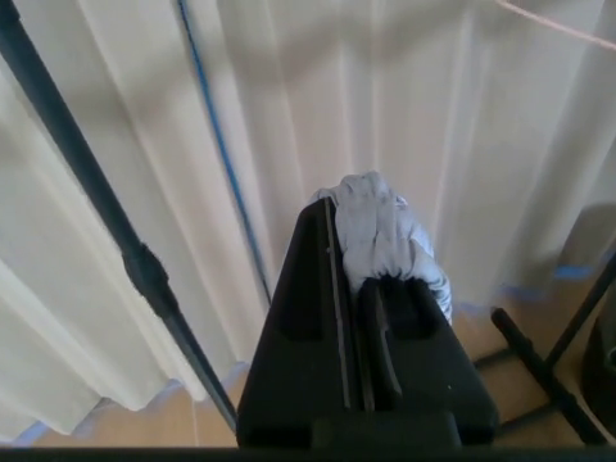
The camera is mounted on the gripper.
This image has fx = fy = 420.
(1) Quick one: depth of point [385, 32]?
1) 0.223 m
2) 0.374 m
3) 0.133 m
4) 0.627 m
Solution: 4
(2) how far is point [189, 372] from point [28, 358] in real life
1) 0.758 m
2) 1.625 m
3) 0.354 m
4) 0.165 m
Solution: 3
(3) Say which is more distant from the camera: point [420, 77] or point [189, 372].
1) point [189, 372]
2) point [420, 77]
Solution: 1
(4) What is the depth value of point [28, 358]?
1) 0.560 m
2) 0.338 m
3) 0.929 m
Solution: 3
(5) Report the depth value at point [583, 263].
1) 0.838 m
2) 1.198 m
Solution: 2
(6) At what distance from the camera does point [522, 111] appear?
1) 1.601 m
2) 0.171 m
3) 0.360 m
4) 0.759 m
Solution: 4
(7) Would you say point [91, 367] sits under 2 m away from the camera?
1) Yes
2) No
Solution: 1
